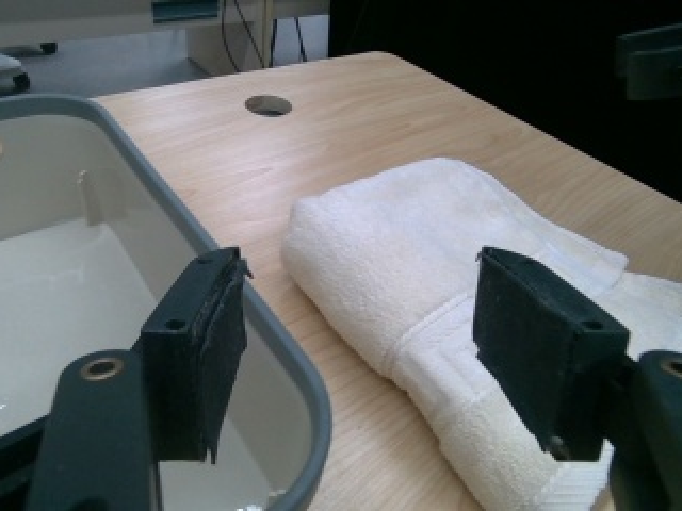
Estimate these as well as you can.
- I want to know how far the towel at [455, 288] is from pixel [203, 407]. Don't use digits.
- nineteen centimetres
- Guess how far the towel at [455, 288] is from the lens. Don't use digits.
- twenty-four centimetres
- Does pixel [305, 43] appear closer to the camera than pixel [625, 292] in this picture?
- nope
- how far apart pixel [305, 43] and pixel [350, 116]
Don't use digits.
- one hundred forty-two centimetres
